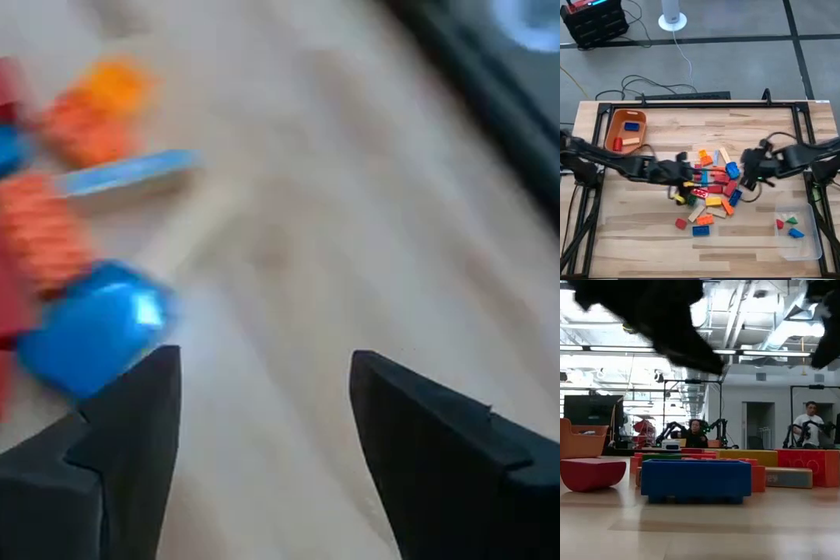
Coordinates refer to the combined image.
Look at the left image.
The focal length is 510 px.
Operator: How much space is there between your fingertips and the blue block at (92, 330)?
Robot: 0.145 metres.
